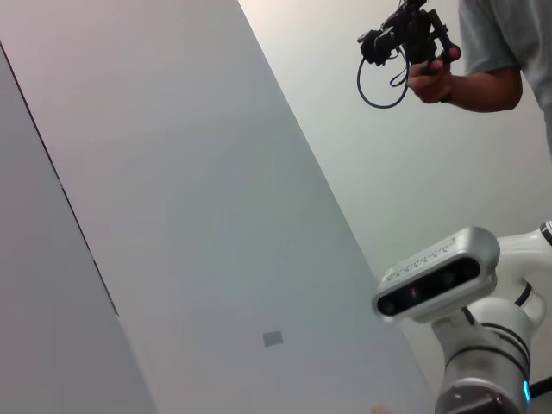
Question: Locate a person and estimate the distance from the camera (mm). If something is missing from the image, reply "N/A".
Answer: (x=487, y=52), 1010 mm

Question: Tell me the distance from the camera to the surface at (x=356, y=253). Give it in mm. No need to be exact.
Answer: Approximately 896 mm.

